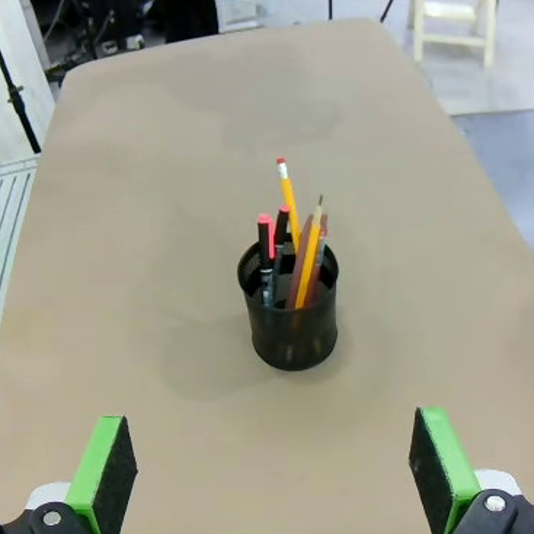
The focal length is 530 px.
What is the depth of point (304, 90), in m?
0.772
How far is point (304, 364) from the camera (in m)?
0.473
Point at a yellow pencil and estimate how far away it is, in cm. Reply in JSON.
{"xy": [316, 218], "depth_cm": 42.5}
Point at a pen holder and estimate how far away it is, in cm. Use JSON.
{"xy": [294, 341], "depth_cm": 44.4}
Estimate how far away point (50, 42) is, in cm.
322.3
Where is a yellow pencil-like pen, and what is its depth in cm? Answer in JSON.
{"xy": [290, 204], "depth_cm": 42.7}
